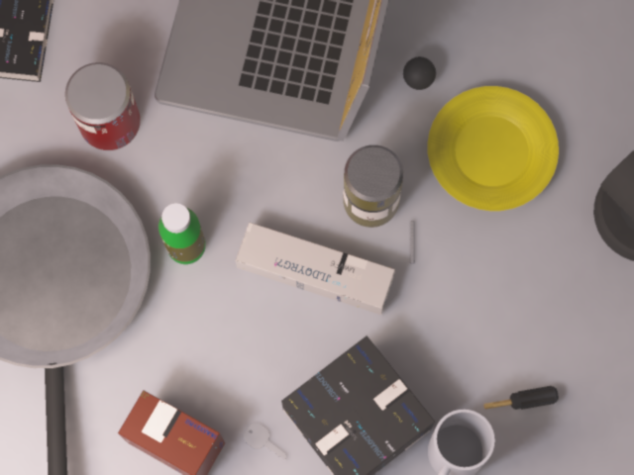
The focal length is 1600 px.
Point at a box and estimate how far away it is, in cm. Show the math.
Pixel: (358, 412)
Endpoints: (322, 369), (392, 459)
Span in the image = √((392 - 322)² + (459 - 369)²) = 114 px
Physical span ≈ 12.4 cm
Depth = focal length · physical span / span in the image = 1600 · 12.4 / 114 = 174.0 cm
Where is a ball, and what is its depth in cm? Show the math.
Pixel: (419, 73)
Endpoints: (419, 56), (419, 89)
Span in the image = 89 - 56 = 33 px
Physical span ≈ 3.9 cm
Depth = focal length · physical span / span in the image = 1600 · 3.9 / 33 = 189.1 cm
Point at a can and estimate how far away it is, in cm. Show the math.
Pixel: (372, 185)
Endpoints: (344, 185), (402, 187)
Span in the image = √((402 - 344)² + (187 - 185)²) = 58 px
Physical span ≈ 6.4 cm
Depth = focal length · physical span / span in the image = 1600 · 6.4 / 58 = 176.6 cm
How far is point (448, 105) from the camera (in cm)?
190.4
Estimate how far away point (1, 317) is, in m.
1.858
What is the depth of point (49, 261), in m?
1.874
